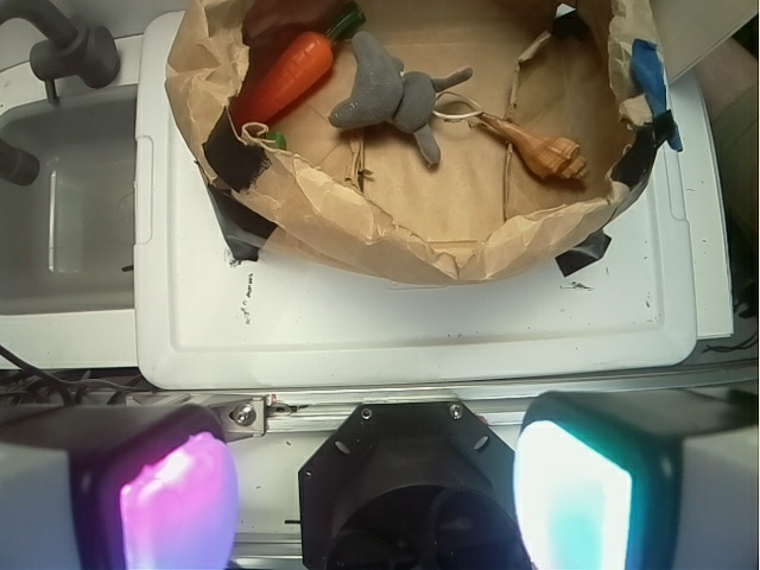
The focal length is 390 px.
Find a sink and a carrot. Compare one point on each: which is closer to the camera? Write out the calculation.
Sink: at (65, 226), depth ≈ 29.2 cm
Carrot: at (286, 73), depth ≈ 26.5 cm
Depths: 26.5 < 29.2
Closer to the camera: carrot
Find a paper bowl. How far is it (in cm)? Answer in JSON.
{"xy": [392, 230], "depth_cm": 15.5}
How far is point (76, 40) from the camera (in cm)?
26.0
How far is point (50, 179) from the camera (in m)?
0.295
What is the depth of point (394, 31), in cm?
28.5
